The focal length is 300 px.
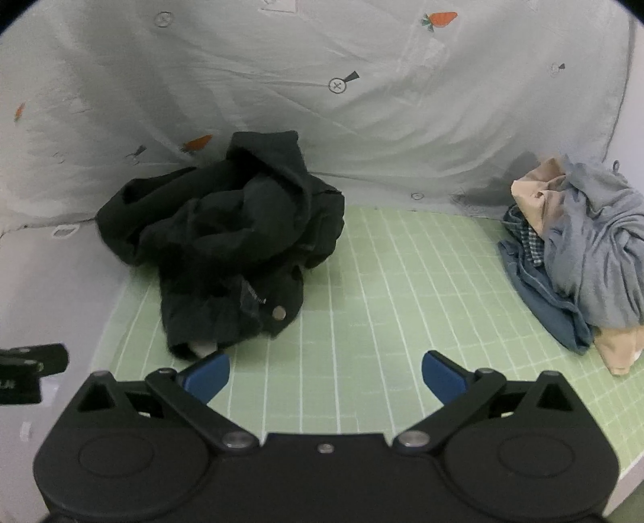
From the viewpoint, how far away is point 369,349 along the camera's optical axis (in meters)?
0.341

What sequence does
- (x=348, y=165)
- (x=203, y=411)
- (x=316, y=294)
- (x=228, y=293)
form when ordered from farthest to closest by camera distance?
(x=348, y=165) > (x=316, y=294) > (x=228, y=293) > (x=203, y=411)

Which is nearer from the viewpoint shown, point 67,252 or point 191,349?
point 191,349

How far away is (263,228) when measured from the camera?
0.319m

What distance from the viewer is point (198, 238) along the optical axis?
32.9 cm

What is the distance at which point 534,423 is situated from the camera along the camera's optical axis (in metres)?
0.052

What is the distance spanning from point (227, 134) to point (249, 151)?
9.6 cm

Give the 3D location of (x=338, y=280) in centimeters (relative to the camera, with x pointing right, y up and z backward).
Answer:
(2.3, 0.5, -41.9)

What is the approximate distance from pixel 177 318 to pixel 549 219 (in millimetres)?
570

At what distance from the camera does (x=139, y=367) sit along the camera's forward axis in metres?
0.296

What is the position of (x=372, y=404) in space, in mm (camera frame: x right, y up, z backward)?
(53, -125, -292)

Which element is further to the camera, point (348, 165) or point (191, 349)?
point (348, 165)

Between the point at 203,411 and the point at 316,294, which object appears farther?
the point at 316,294

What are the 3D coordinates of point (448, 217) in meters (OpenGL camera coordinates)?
(0.262, 0.136, -0.572)

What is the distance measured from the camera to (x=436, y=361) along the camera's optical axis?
114 mm

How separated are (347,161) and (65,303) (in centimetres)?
53.7

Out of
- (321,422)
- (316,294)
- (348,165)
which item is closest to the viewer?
(321,422)

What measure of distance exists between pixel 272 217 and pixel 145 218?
0.199 meters

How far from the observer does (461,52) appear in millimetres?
342

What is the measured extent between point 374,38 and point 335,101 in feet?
0.410

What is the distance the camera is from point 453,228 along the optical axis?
54.4 centimetres

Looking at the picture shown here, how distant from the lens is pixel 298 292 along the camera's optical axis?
0.374m

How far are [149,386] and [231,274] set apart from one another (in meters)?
0.265
